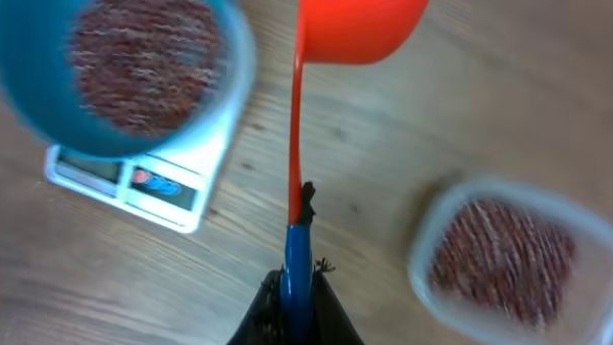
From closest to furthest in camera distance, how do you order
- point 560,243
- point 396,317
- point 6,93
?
point 6,93, point 560,243, point 396,317

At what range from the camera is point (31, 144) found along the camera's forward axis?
0.33 meters

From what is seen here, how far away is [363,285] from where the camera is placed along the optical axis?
327 millimetres

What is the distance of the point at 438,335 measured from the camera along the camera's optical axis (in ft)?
1.08

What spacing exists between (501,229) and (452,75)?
0.15 meters

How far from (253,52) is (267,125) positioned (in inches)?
2.69

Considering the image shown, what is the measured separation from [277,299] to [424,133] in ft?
0.90

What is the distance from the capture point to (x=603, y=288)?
0.857 ft

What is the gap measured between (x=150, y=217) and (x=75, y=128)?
0.11m

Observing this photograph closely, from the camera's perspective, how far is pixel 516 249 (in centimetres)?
29.3

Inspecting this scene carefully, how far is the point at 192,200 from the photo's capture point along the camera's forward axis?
307 mm

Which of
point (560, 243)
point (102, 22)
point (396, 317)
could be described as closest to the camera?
point (102, 22)

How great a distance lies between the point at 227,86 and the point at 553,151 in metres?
0.31

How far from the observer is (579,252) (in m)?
0.28

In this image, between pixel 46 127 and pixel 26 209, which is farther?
pixel 26 209

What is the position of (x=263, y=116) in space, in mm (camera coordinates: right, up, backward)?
(-41, 53, -317)

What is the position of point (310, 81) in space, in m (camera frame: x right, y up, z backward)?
(0.004, 0.087, -0.313)

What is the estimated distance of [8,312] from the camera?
1.122 feet

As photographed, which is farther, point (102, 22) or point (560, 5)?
point (560, 5)

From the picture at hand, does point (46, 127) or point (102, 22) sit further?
point (102, 22)

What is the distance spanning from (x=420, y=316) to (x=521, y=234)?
0.12 m

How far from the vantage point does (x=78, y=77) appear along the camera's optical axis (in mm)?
261

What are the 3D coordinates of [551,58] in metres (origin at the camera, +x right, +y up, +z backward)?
(0.228, 0.106, -0.304)
